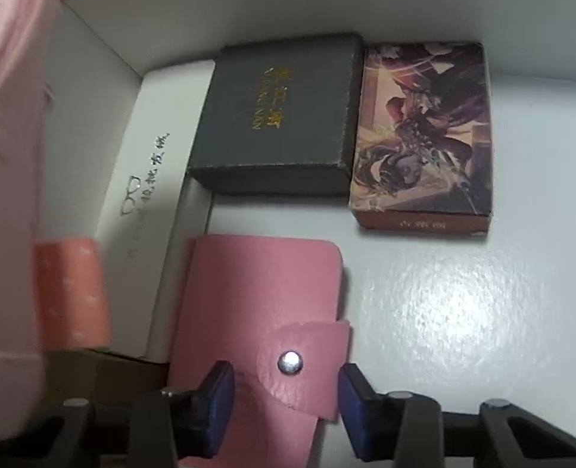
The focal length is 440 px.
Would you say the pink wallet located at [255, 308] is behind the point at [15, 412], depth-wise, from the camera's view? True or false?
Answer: true
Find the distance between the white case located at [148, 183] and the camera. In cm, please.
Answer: 20.9 cm
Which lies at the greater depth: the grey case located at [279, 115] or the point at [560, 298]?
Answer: the grey case located at [279, 115]
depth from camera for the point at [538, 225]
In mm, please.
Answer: 168 mm
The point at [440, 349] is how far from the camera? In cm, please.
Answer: 16.8 cm
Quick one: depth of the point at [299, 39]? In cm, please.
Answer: 20.1 cm
